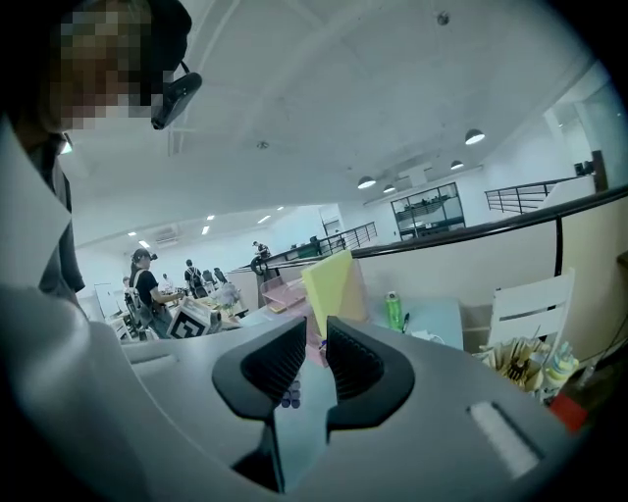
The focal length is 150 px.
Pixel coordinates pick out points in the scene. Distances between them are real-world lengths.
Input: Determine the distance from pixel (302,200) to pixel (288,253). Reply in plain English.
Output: My estimate is 1.63 metres.
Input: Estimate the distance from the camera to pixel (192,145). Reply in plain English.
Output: Approximately 2.00 metres.
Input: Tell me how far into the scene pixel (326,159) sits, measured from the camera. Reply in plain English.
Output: Close to 3.98 metres.
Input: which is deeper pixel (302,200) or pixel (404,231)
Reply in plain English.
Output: The more distant is pixel (404,231).
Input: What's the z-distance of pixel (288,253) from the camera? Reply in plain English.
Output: 3.73 metres.
